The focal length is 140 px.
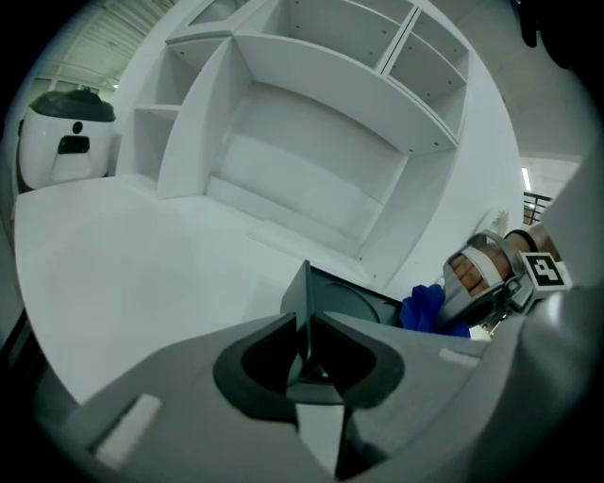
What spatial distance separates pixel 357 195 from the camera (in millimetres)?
526

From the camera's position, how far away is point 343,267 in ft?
1.457

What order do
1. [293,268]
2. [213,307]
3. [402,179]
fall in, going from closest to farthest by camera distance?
1. [213,307]
2. [293,268]
3. [402,179]

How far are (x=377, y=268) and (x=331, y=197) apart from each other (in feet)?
1.007

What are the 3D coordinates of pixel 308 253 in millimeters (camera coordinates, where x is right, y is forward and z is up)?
(14, 412, -32)

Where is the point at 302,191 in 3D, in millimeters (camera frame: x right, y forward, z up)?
(-3, 518, 190)

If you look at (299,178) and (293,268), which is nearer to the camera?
(293,268)

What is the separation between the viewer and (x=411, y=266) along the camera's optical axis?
0.369 m

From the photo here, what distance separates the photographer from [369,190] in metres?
0.519

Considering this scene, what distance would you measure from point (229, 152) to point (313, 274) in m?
0.565

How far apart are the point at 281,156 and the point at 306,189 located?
15.4 centimetres

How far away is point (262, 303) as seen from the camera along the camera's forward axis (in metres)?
0.194

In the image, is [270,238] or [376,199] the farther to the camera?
[376,199]

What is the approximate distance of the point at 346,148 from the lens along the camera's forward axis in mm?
466

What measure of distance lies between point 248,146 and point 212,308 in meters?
0.546

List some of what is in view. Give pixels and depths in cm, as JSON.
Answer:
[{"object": "thin box wall", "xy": [304, 303], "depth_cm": 12.7}]

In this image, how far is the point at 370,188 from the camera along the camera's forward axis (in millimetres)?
516

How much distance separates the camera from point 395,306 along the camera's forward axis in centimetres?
20.5
